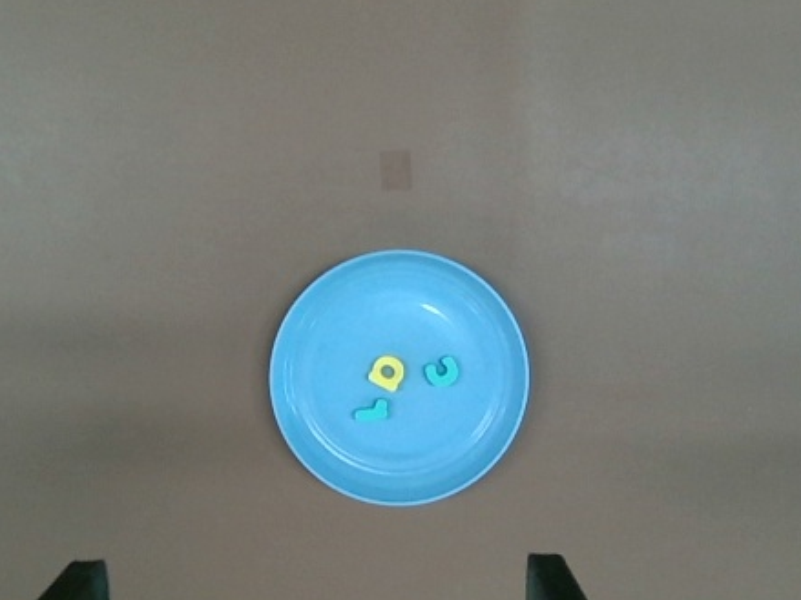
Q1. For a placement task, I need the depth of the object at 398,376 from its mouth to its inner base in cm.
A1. 2

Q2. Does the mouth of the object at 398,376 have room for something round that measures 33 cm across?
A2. no

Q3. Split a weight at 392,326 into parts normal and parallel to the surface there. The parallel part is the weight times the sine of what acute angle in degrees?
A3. 0

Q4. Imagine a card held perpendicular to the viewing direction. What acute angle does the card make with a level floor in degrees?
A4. 6

